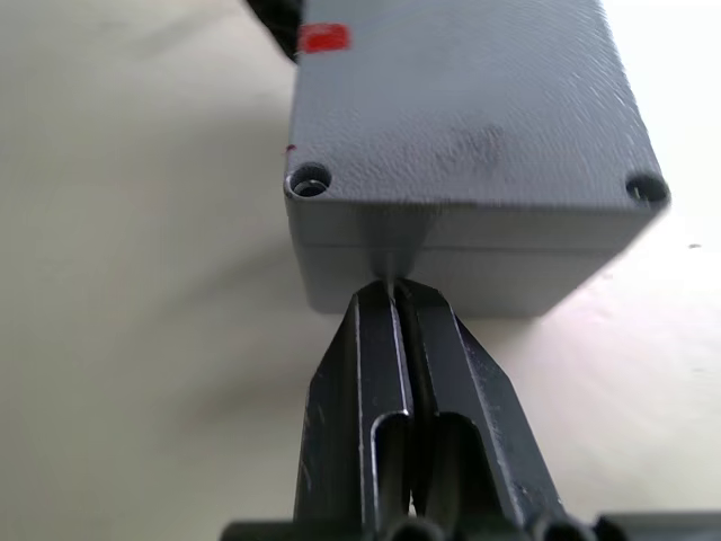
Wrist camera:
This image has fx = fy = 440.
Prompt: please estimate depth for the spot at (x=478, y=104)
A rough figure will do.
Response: 0.08 metres

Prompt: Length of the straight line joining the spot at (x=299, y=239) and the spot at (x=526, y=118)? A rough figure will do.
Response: 0.05 metres

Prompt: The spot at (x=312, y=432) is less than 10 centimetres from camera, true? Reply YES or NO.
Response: YES

